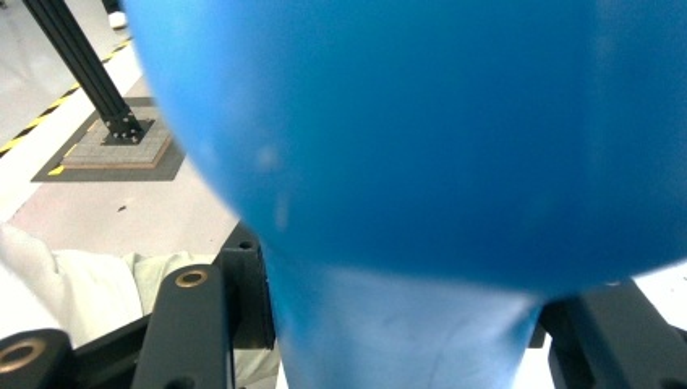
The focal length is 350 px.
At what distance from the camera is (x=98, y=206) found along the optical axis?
1178mm

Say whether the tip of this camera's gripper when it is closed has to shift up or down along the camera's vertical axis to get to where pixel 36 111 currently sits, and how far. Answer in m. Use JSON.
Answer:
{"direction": "up", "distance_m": 0.374}

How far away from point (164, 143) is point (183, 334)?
1.51 m

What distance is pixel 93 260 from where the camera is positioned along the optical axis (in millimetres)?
373

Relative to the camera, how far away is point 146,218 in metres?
1.13

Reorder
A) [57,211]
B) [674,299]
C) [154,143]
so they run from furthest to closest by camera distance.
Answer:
[154,143], [57,211], [674,299]

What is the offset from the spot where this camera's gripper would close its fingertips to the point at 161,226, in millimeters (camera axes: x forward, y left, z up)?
(983, 576, -94)

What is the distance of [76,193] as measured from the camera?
1.23 meters

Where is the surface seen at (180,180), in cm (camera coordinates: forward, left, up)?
(124.4, 57.4, 4.7)

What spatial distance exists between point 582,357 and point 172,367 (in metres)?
0.07

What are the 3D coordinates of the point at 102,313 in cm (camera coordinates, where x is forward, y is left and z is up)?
(34.3, 23.6, -11.8)

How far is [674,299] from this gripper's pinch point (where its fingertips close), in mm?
276

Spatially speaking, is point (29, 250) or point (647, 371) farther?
point (29, 250)

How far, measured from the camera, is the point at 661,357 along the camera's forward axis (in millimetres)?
53

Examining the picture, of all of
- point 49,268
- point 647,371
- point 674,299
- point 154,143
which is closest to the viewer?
point 647,371

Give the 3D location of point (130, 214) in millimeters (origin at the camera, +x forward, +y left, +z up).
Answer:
(1140, 691, -68)

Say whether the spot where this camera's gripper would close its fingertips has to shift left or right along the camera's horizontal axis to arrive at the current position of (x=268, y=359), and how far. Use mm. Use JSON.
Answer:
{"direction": "left", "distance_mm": 95}

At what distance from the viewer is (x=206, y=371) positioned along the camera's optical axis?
5.3cm

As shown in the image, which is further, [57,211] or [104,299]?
[57,211]

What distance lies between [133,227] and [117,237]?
0.05 m

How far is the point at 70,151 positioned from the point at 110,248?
59.5 cm

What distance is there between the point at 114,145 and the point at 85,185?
0.21 metres

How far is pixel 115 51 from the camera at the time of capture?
1.94m

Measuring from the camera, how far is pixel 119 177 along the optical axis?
1.28 m

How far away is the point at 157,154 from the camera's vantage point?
134.4 centimetres

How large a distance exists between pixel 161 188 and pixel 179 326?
4.286 ft
